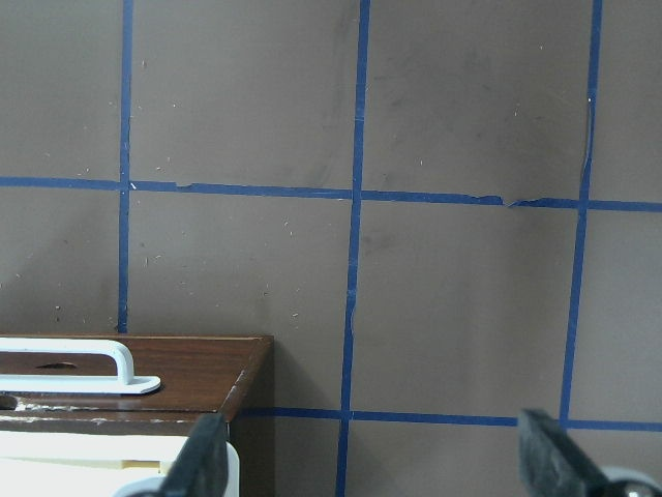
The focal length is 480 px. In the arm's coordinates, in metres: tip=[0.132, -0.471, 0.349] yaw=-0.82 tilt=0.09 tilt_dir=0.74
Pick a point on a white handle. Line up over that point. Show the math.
White handle: pixel (122, 383)
Going straight down, the gripper lands at: (347, 298)
Gap right in the picture ~ -0.186 m
Gap up in the picture ~ -0.050 m
Picture right, in the arm's axes = (cos(yaw), sin(yaw)) = (cos(-0.82), sin(-0.82)) = (0.682, -0.731)
Picture up, in the arm's axes = (-sin(yaw), cos(yaw)) = (0.731, 0.682)
Move = gap right * picture right + gap up * picture up = -0.186 * (0.682, -0.731) + (-0.050) * (0.731, 0.682) = (-0.163, 0.102) m
Goal = tip + move = (0.132, -0.471) + (-0.163, 0.102) = (-0.031, -0.369) m
Length of the move = sqrt((-0.163)**2 + 0.102**2) = 0.192 m
Lined up before moving (within 0.02 m)? 0.192 >= 0.02, so no
